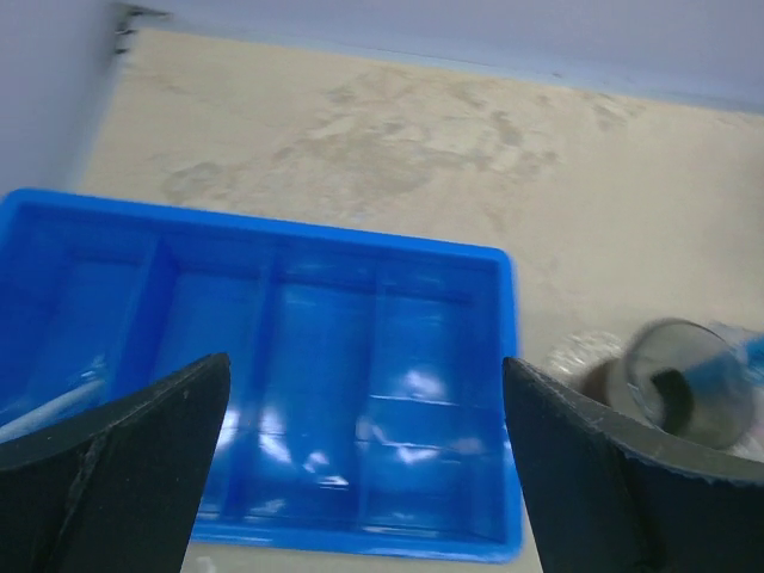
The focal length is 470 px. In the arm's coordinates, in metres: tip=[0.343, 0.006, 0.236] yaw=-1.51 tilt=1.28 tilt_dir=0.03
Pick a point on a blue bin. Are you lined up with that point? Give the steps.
Blue bin: at (364, 444)
Going straight down, the gripper lands at: (344, 448)
Offset right in the picture ~ 0.014 m
Offset up in the picture ~ 0.002 m
Picture right, in the arm's axes = (cos(yaw), sin(yaw)) = (cos(-1.51), sin(-1.51)) = (0.061, -0.998)
Picture up, in the arm's axes = (-sin(yaw), cos(yaw)) = (0.998, 0.061)
Move = offset right * picture right + offset up * picture up = 0.014 * (0.061, -0.998) + 0.002 * (0.998, 0.061) = (0.003, -0.014) m
Goal = tip + move = (0.343, 0.006) + (0.003, -0.014) = (0.346, -0.008) m
Length of the move = sqrt(0.003**2 + (-0.014)**2) = 0.014 m
Lined up (within 0.02 m)? 0.014 < 0.02, so yes
